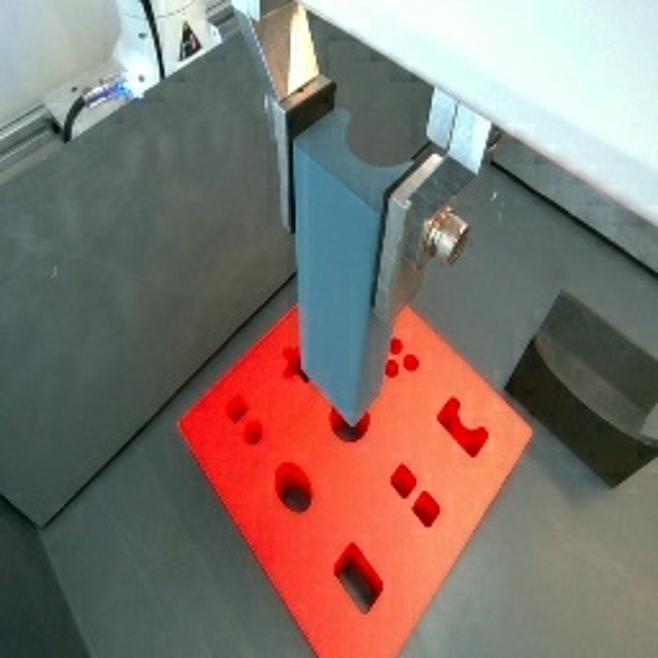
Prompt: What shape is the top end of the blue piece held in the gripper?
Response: It has a rounded notch cut into it, like a curved scoop.

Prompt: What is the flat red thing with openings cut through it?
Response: A board with shaped holes

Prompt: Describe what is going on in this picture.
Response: A gripper is holding a long blue piece upright above a red board with holes of various shapes. The board rests on a grey surface, with a dark block with a curved hollow to the right and a dark panel to the left. Part of a white robot can be seen in the upper left.

Prompt: How far into the scene is the spot at pixel (469, 407), counting from the camera? Tell me briefly.
Response: Looks like 36.5cm.

